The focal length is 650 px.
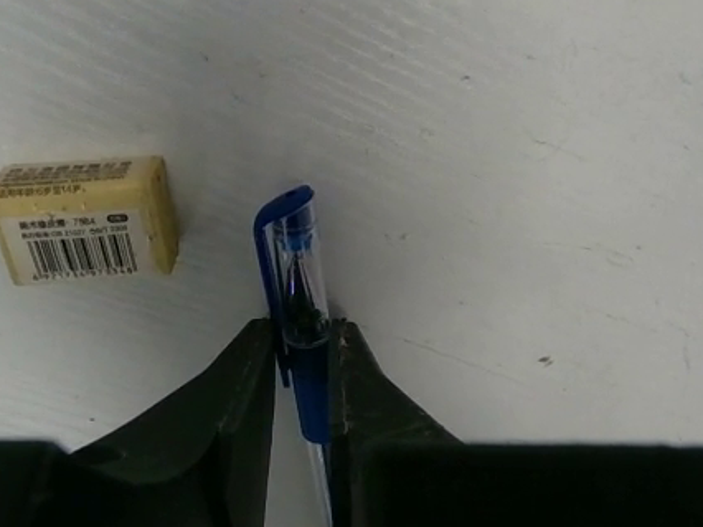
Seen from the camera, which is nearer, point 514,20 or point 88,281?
point 514,20

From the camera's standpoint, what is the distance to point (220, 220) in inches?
5.41

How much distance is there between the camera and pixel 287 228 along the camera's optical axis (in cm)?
13.1

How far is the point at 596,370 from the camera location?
16.5 cm

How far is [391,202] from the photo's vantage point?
13.8 centimetres

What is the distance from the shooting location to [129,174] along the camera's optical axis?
122 millimetres

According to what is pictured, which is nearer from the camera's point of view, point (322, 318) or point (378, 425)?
point (378, 425)

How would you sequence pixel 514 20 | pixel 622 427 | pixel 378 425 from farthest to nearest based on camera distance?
pixel 622 427
pixel 514 20
pixel 378 425

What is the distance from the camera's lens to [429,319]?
6.07 inches

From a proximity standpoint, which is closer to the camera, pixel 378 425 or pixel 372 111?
pixel 378 425

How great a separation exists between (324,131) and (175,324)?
0.191 feet

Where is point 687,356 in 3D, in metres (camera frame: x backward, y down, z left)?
(-0.165, 0.023, -0.084)

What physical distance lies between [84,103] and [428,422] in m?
0.09

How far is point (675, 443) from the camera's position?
18.1 centimetres

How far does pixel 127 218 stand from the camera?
0.400 ft

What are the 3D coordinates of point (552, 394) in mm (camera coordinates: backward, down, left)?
(-169, 34, -51)

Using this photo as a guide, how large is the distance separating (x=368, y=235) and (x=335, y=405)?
0.06 metres

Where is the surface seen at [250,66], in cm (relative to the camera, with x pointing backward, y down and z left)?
(-12.1, -3.7, 1.9)

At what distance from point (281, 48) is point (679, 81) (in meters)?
0.08

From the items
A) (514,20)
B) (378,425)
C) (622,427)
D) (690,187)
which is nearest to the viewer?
(378,425)

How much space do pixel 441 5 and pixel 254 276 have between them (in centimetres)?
6.8

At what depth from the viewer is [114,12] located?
0.12 m
